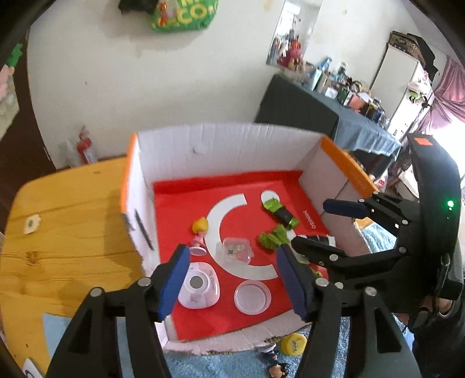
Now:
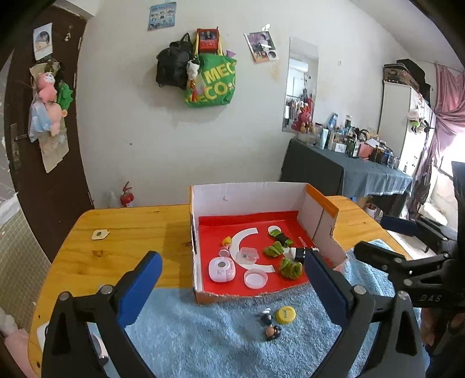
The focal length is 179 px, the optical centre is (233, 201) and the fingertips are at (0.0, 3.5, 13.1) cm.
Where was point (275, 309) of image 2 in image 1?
[281, 338]
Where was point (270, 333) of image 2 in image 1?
[277, 376]
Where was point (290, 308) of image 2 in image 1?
[300, 336]
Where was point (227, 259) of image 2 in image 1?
[205, 270]
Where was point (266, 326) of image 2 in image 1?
[269, 364]
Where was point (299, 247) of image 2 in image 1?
[310, 234]
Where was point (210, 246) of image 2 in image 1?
[175, 230]
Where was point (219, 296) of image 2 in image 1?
[201, 345]
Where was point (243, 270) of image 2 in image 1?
[230, 279]
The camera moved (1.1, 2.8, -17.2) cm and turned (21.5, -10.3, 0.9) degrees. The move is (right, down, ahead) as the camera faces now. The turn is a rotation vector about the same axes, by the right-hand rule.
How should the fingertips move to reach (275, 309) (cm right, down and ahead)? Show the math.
In image 1: (281, 338)
Lens distortion: too large to triangulate
Depth ~ 25.2 cm
Right of the camera ~ 7.0 cm
Down from the camera ~ 17.8 cm
Offset = (right, down, depth) - fingertips = (7.0, 17.8, 25.2) - (0.0, 3.5, 13.1) = (7.0, 14.3, 12.1) cm
Would the fingertips close on that exact spot? no
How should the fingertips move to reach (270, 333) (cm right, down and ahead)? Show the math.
In image 1: (277, 376)
Lens distortion: too large to triangulate
Depth ~ 20.4 cm
Right of the camera ~ 5.5 cm
Down from the camera ~ 19.3 cm
Offset = (right, down, depth) - fingertips = (5.5, 19.3, 20.4) - (0.0, 3.5, 13.1) = (5.5, 15.8, 7.3) cm
Would the fingertips close on that exact spot? no
